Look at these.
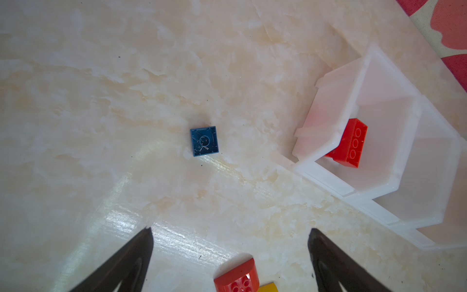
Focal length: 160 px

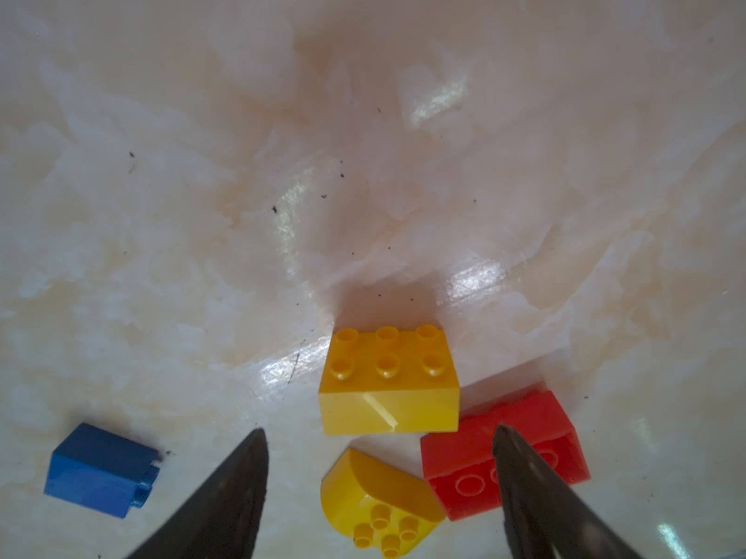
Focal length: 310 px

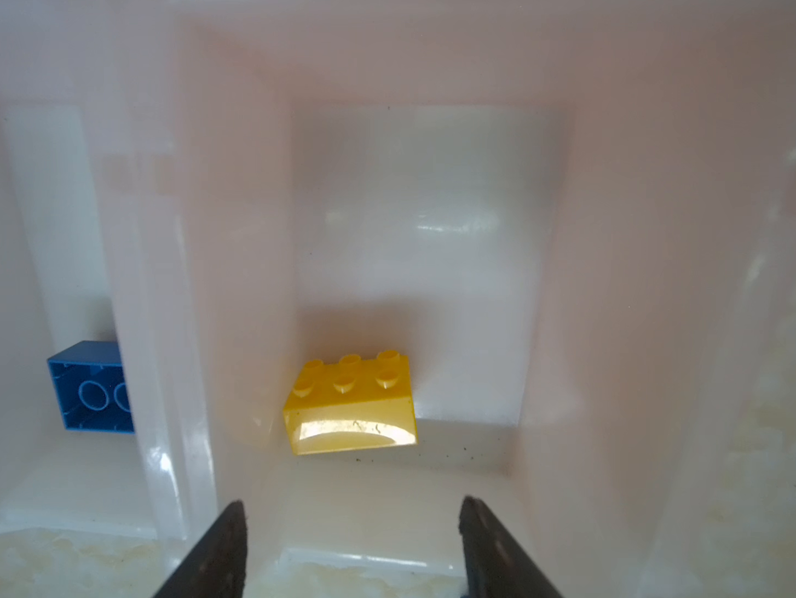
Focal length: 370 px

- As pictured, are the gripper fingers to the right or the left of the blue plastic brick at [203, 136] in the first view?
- Right
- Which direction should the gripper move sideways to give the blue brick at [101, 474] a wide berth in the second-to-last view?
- Right
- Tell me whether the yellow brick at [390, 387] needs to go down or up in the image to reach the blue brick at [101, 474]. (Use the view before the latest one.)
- Down
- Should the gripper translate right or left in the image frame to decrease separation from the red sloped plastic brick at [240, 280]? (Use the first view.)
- Right
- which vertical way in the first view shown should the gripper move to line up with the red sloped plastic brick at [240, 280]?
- Down
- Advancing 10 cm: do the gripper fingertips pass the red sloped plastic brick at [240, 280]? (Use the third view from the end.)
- Yep
